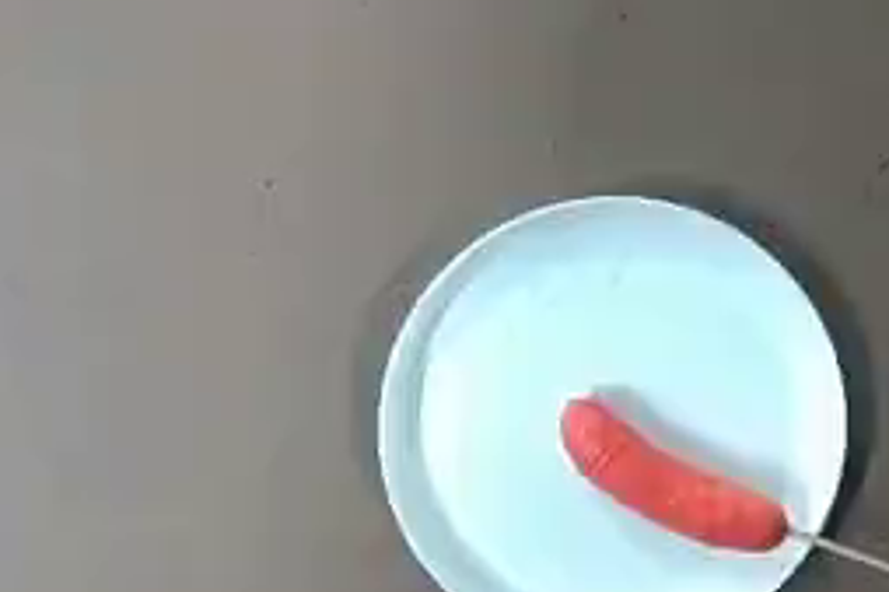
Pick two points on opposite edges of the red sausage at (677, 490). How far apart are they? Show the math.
Real size ≈ 9.4 cm
Endpoints: (560, 423), (772, 545)
Size in the image = √((772 − 560)² + (545 − 423)²) = 245 px
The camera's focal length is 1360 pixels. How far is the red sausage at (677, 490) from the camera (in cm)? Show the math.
Depth = focal length × real size / size in the image = 1360 × 9.4 / 245 = 52.2 cm
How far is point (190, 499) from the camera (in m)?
0.56
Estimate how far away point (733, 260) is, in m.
0.53
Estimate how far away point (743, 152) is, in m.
0.54
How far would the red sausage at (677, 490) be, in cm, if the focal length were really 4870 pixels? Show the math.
Depth = focal length × real size / size in the image = 4870 × 9.4 / 245 = 186.8 cm
